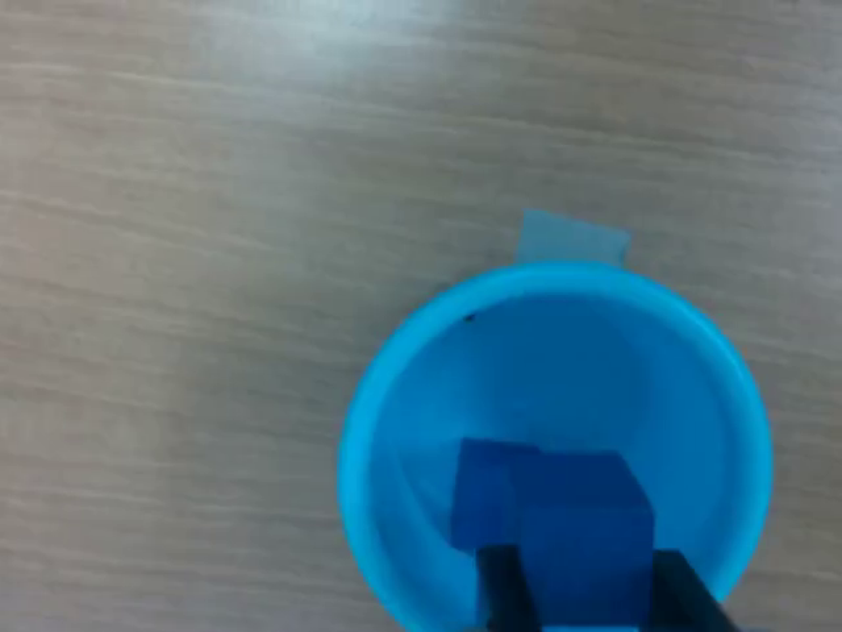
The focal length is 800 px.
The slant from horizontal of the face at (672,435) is 84 deg.
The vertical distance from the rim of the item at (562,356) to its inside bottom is 6.7 centimeters.
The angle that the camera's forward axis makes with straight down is 9 deg.
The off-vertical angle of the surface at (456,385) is 85 deg.
